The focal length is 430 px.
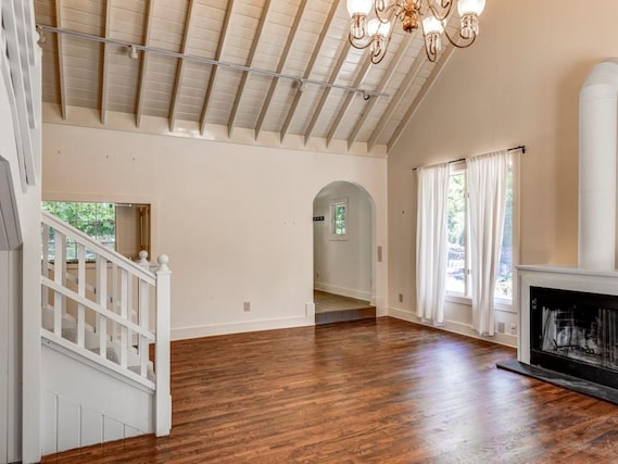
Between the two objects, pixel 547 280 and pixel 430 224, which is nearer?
pixel 547 280

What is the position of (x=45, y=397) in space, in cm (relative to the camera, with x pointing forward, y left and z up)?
(270, 166, -104)

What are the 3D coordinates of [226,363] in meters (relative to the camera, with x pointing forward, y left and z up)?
(4.67, 0.90, -1.43)

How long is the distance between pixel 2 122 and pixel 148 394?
2.08 meters

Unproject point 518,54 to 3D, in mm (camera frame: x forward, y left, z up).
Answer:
(5131, -2533, 2138)

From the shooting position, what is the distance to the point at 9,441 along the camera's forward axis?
2592 mm

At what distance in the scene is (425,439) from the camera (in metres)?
2.91

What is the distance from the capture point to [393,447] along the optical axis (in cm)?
280

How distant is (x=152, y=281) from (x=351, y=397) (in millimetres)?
1926

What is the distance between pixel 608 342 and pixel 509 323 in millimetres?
1391

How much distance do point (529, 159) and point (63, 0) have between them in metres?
5.16

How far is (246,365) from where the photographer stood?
4.60 metres

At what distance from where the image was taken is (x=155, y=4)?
4347mm

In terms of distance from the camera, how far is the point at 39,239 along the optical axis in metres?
2.62

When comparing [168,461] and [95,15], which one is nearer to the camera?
[168,461]

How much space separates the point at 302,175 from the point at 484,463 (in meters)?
4.76

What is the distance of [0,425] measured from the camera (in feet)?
8.43

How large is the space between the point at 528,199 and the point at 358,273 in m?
3.85

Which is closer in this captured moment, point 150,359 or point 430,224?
point 150,359

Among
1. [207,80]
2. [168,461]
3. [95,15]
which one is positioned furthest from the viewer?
[207,80]

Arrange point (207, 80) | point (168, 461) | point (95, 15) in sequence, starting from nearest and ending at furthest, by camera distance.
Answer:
point (168, 461) → point (95, 15) → point (207, 80)

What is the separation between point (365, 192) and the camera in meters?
7.39

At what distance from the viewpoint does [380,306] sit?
724 cm
